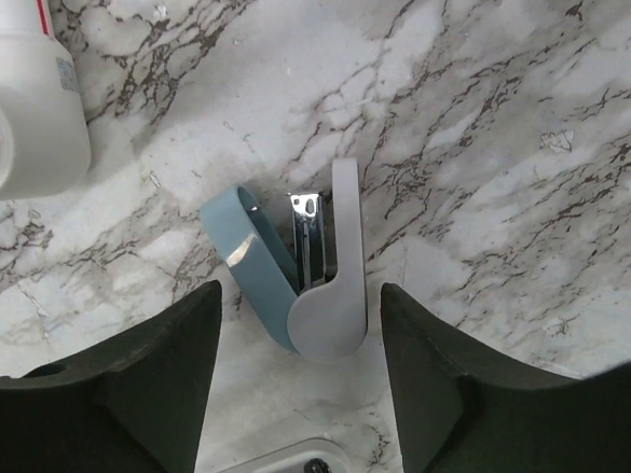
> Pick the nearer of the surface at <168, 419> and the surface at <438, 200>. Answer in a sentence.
Of the surface at <168, 419> and the surface at <438, 200>, the one in front from the camera's view is the surface at <168, 419>.
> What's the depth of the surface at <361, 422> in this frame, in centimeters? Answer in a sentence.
The range from the camera to the surface at <361, 422> is 17.1 cm.
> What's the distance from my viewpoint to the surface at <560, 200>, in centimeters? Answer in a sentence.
The distance from the camera to the surface at <560, 200> comes out to 15.1 cm.
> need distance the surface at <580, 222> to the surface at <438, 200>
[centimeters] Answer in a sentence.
From the surface at <580, 222> to the surface at <438, 200> it is 5.2 cm.
